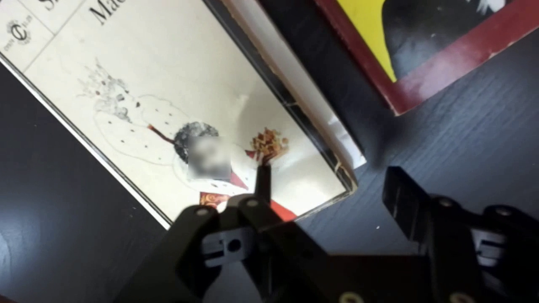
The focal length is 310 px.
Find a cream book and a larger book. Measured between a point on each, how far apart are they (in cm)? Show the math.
Cream book: at (168, 84), depth ≈ 16.5 cm
Larger book: at (313, 101), depth ≈ 16.7 cm
Offset in the image plane ≈ 7.8 cm
Depth offset = 16.7 − 16.5 = 0.2 cm
Straight-line distance = √(offset in the image plane² + depth offset²) = √(7.8² + 0.2²) = 7.8 cm
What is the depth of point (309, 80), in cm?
16.3
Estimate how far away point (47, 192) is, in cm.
21.9
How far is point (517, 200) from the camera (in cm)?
18.3
